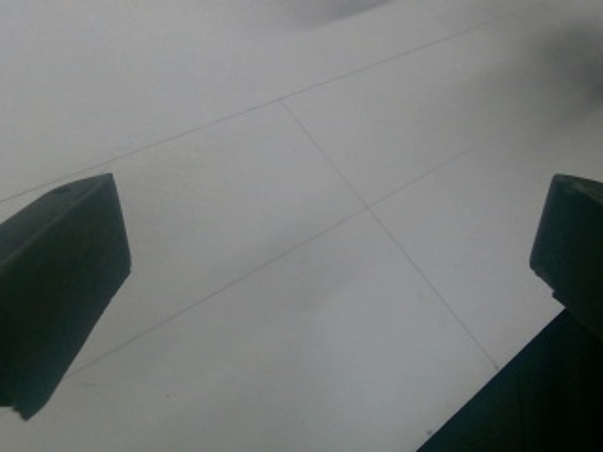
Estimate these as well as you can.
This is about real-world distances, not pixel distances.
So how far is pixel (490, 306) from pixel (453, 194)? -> 71 mm.
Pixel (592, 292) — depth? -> 79 mm.
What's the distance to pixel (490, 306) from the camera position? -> 221 mm.
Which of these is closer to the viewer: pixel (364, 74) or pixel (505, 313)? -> Pixel (505, 313).
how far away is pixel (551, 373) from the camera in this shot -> 208 mm.
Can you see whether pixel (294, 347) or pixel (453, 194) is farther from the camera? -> Pixel (453, 194).
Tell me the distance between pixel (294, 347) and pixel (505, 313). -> 118 mm.
